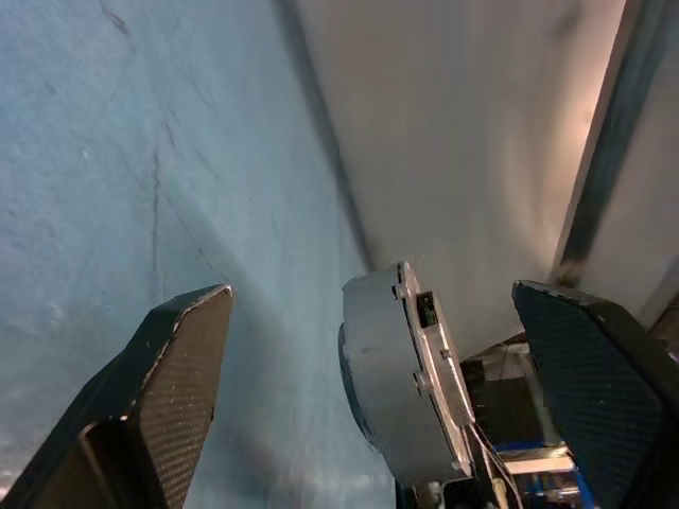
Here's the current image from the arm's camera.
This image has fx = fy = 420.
Prompt: Tell me how far into the scene the surface at (361, 204) sits, measured from the camera.
a: 46.8 cm
b: 78.2 cm
Response: b

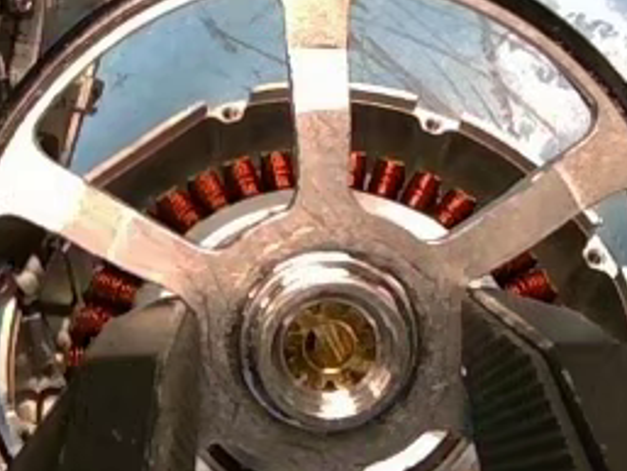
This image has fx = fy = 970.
Prompt: Tell me how far into the scene the surface at (481, 377) sits, measured from the camera.
a: 37.3 cm
b: 18.5 cm
c: 9.2 cm
Response: c

